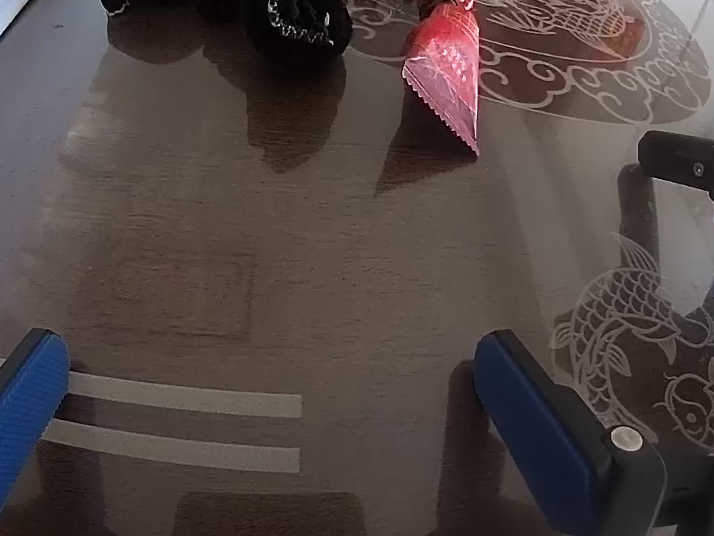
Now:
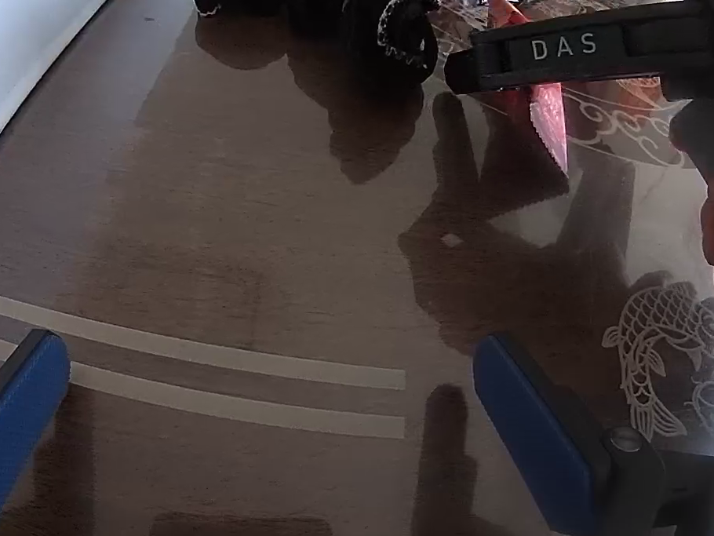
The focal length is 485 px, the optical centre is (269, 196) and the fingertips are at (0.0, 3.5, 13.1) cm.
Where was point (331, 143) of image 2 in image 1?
[250, 133]
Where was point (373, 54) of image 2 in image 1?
[269, 35]
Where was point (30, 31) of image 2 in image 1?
out of view
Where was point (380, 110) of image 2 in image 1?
[295, 92]
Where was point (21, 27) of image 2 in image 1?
out of view
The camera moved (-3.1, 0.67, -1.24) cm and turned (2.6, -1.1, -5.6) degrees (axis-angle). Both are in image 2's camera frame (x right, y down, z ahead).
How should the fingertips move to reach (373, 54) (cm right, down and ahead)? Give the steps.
Match in image 1: (269, 35)
Lens distortion: small
Corrected for the turn = (269, 35) rotated by (-2.6, 1.1, 5.6) degrees = (293, 60)
Shift in x = 293 - 373 = -80 px
Pixels from centre = 293 - 269 = 24 px
Depth = (focal length × move right - pixels from centre × move ahead) / shift = (485 × (-3.1) - 24 × (-1.24)) / (-80) = (-1503.5 - (-29.76)) / (-80) = -1473.74 / (-80) = 18.4 cm
Right of the camera ≈ 4.2 cm
Down from the camera ≈ -5.6 cm
Offset = (right, down, depth) - fingertips = (4.2, -5.6, 18.4) - (0.0, 3.5, 13.1) = (4.2, -9.1, 5.3) cm
If I closed now, would that point be between the fingertips? no
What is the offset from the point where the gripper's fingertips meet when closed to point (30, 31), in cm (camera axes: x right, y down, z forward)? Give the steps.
Match in image 1: out of view, so can't triangulate
Depth by eye ≈ 18.3 cm
Right of the camera ≈ -10.4 cm
Down from the camera ≈ -7.1 cm
Offset = (right, down, depth) - fingertips = (-10.4, -7.1, 18.3) - (0.0, 3.5, 13.1) = (-10.4, -10.6, 5.2) cm
If I closed now, would that point be between the fingertips? no
